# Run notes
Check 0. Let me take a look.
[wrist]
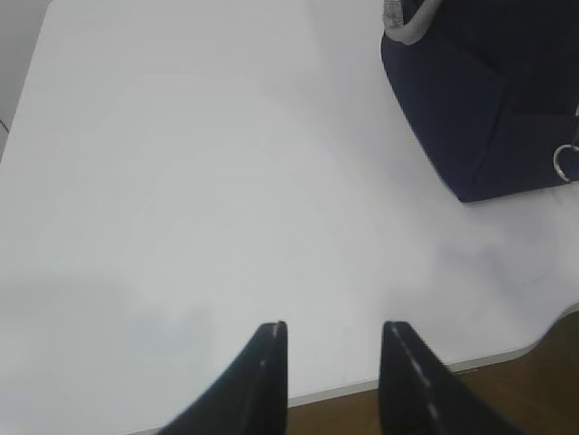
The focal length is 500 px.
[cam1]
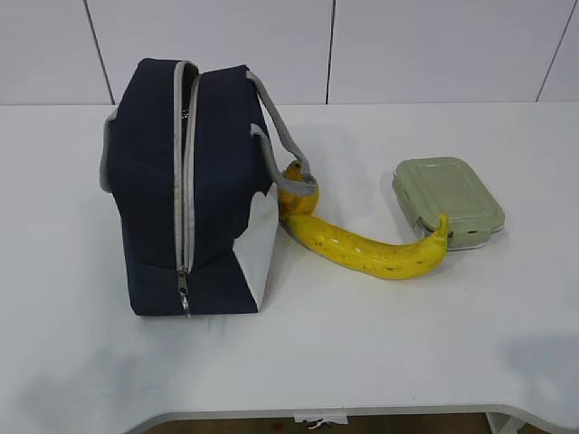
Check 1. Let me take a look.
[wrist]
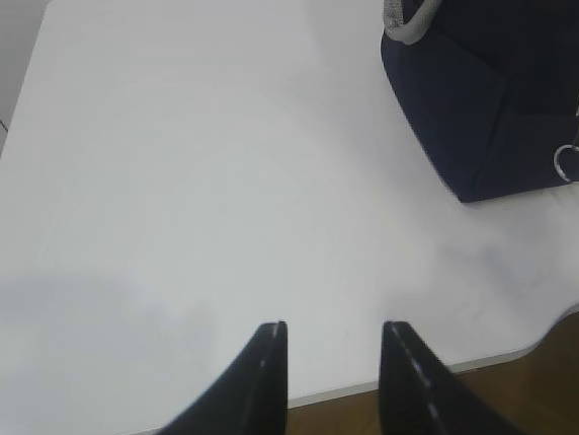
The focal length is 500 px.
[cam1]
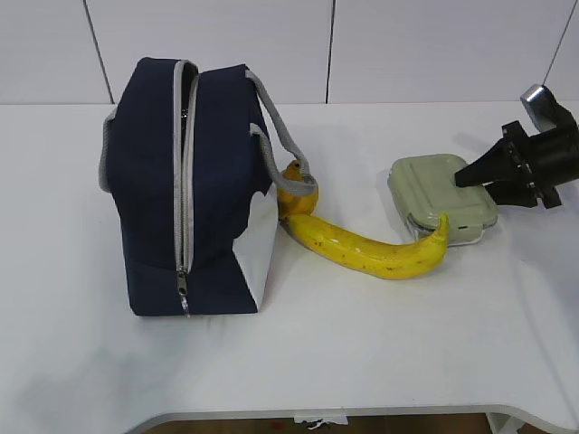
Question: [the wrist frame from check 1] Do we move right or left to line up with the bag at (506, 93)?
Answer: right

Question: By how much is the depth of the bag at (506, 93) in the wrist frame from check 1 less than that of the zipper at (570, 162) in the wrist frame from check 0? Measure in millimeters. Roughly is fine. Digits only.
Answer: 64

